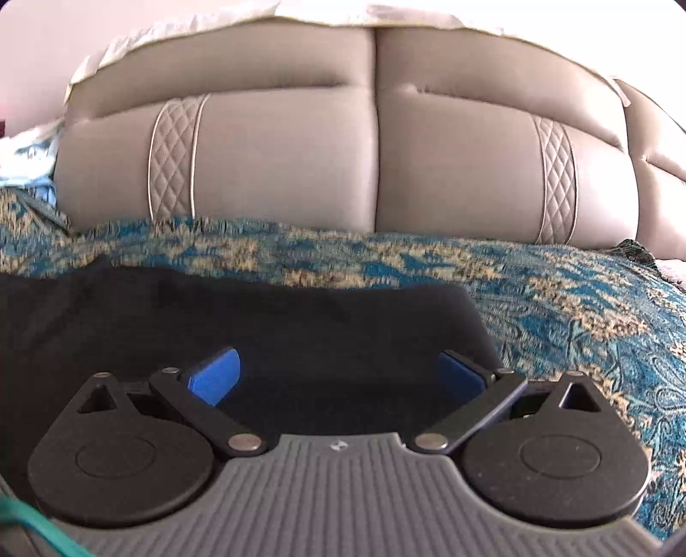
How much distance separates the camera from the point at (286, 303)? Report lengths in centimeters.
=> approximately 19.9 cm
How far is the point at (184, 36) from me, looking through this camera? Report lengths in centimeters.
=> approximately 43.4 cm
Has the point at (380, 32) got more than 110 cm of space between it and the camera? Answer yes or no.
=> no
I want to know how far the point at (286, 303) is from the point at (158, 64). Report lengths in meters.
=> approximately 0.575 m
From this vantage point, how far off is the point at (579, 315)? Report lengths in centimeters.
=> approximately 21.7 cm
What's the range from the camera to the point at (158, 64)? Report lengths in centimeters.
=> approximately 44.3 cm
